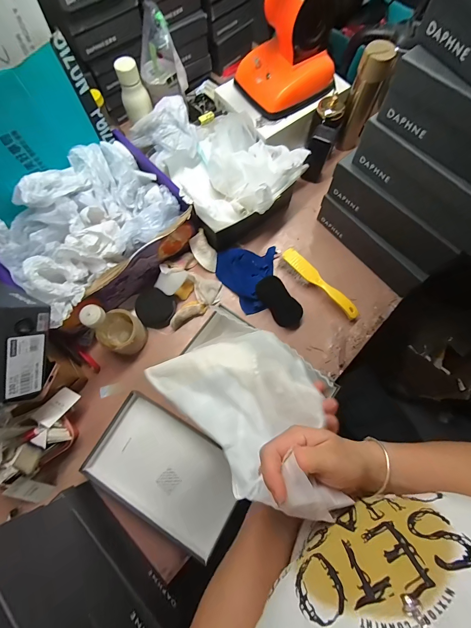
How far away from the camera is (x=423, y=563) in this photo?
0.203 m

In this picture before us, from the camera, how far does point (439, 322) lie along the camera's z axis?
960 millimetres

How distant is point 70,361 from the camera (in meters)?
0.626

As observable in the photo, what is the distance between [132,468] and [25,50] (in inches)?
30.63

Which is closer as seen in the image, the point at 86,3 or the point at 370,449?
the point at 370,449

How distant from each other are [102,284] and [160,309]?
0.167 metres

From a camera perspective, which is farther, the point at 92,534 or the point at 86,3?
the point at 86,3

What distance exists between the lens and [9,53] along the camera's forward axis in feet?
1.492

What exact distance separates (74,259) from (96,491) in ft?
1.552

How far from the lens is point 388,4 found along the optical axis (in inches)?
30.39

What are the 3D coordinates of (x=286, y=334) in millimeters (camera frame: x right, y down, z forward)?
(123, 49, 680)

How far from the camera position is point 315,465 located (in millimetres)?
250

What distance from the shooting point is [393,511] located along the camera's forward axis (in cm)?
24.9

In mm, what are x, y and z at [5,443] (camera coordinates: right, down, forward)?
(-437, 246, 538)

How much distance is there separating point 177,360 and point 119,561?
0.395 metres

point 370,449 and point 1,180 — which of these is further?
point 1,180

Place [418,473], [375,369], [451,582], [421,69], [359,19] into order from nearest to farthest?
[451,582] < [418,473] < [421,69] < [359,19] < [375,369]

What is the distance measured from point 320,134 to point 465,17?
1.164 feet

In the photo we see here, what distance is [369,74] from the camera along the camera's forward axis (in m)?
0.634

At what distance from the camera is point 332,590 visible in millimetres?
210

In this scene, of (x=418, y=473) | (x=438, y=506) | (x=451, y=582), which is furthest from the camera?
(x=418, y=473)

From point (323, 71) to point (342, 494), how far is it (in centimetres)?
87.5

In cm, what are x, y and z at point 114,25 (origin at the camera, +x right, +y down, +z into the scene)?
(-28.9, -68.9, 67.6)
